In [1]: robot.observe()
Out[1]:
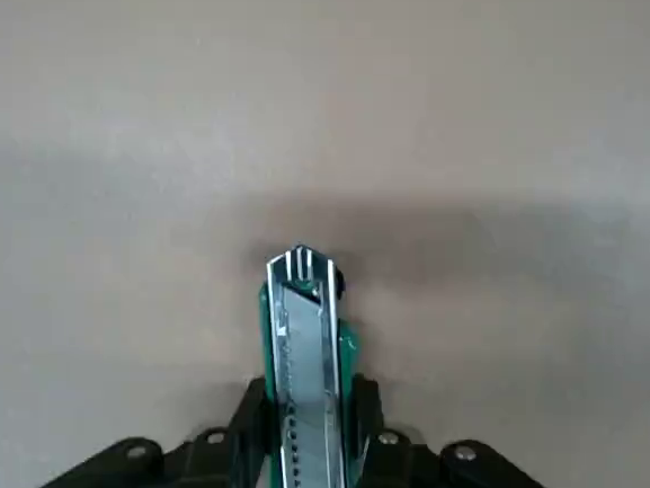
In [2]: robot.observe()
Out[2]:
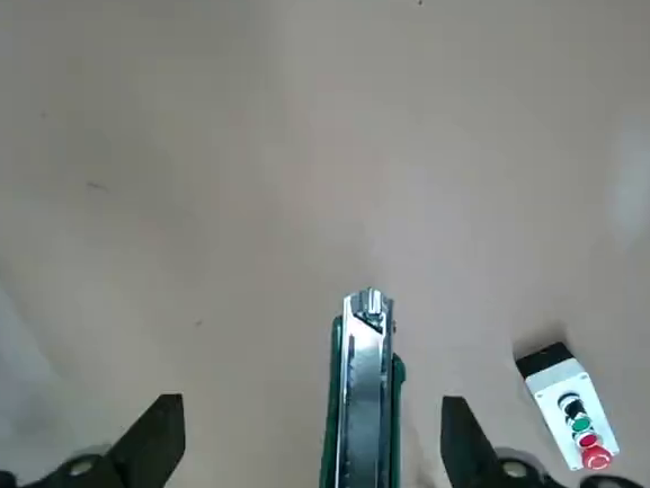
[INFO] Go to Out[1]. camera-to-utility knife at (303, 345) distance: 5.3 in
